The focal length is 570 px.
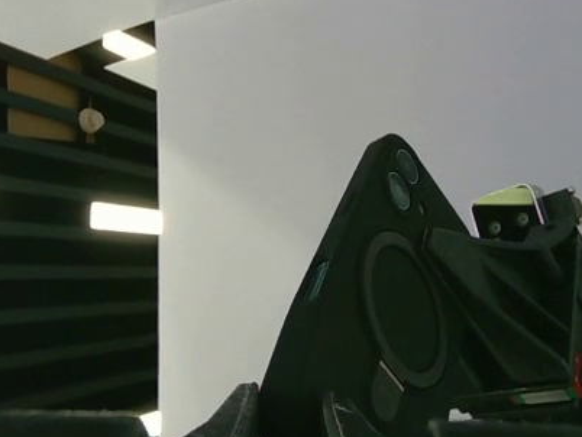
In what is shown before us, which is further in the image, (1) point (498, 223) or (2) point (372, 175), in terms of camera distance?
(1) point (498, 223)

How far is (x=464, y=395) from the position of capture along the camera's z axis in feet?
0.723

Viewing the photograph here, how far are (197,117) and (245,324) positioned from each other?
1.062 ft

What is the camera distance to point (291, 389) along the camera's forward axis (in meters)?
0.148

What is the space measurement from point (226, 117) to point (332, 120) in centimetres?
17.1

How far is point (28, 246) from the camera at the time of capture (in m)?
2.315

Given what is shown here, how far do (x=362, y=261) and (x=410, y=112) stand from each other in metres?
0.594

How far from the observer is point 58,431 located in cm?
3.9

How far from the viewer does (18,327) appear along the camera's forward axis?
2.342 metres

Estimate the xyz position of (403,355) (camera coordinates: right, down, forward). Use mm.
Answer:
(37, 45, 192)

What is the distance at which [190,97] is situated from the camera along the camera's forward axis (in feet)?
2.919

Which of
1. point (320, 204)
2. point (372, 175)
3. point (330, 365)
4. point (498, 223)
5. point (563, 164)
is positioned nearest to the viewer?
point (330, 365)

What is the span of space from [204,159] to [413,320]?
705 mm

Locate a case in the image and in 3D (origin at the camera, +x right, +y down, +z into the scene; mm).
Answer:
(369, 306), at (25, 28, 183)

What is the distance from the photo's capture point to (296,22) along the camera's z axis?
0.817 metres

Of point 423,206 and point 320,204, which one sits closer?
point 423,206

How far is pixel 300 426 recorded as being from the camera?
0.472 ft

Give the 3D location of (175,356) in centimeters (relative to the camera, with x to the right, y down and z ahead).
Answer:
(-17.5, 21.0, 87.9)
